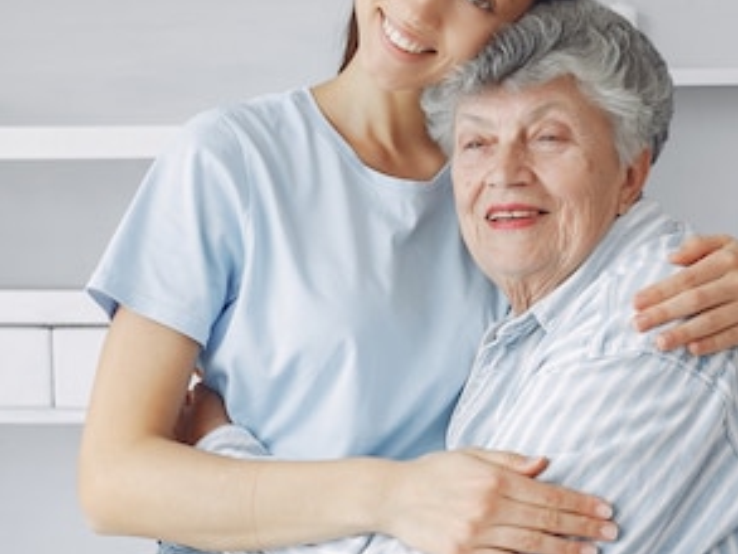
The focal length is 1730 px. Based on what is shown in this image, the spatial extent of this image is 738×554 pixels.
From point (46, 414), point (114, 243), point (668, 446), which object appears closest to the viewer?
point (668, 446)

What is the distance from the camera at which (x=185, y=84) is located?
246cm

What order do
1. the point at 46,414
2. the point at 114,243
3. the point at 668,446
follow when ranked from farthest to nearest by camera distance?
the point at 46,414 > the point at 114,243 > the point at 668,446

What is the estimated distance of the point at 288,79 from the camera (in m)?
2.43

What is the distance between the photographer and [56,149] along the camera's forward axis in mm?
2224

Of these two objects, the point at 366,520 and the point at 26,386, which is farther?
the point at 26,386

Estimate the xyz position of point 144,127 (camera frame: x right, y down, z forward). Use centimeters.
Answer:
(-29, -19, 227)

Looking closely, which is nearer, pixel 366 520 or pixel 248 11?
pixel 366 520

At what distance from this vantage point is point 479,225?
1489 mm

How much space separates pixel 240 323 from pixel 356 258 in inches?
4.7

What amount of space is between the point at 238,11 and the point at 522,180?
1.07 m

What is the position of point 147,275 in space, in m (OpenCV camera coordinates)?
(-0.20, 0.00, 1.54)

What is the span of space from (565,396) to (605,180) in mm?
229

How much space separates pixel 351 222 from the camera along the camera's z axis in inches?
62.6

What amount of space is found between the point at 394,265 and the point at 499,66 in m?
0.23

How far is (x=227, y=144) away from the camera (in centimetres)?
158

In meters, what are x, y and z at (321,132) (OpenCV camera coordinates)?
(-0.04, -0.14, 1.62)

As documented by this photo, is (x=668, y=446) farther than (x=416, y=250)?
No

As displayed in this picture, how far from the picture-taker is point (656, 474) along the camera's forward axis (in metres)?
1.30

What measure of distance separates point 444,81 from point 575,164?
151 millimetres

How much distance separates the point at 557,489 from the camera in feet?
4.26

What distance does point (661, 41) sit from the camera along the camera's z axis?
2348mm

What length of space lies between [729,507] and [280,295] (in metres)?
0.46
